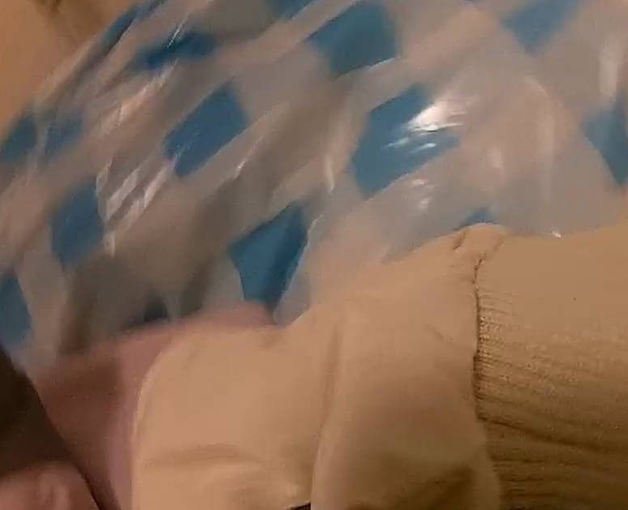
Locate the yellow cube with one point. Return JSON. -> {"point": null}
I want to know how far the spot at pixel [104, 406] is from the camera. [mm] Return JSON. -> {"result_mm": 201}
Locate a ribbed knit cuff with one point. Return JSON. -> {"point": [595, 379]}
